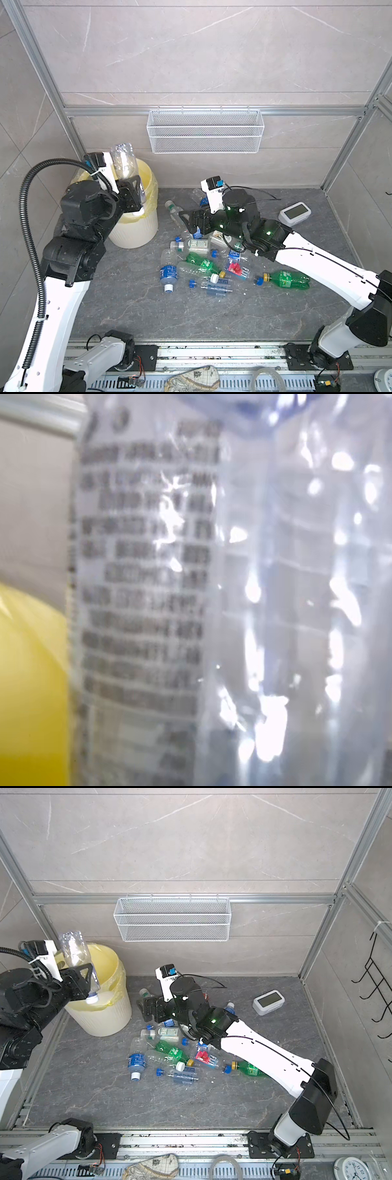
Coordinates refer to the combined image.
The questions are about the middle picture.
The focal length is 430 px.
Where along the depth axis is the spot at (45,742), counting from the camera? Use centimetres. That's 45.6 centimetres.
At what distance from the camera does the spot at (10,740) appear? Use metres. 0.478 metres.
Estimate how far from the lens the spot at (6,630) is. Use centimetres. The depth is 41.5 centimetres.
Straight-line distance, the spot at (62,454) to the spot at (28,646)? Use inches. The distance is about 8.3 inches.
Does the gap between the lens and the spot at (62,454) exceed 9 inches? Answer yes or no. yes
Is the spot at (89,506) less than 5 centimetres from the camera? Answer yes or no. no
